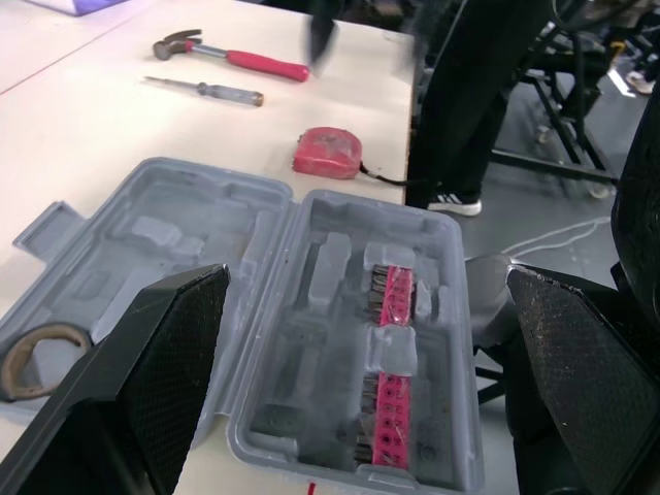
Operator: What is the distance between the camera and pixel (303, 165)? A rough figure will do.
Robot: 14 inches
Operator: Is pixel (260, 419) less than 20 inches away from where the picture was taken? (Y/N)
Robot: Y
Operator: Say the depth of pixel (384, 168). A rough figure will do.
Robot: 16 inches
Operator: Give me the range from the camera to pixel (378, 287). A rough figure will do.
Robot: 11 inches
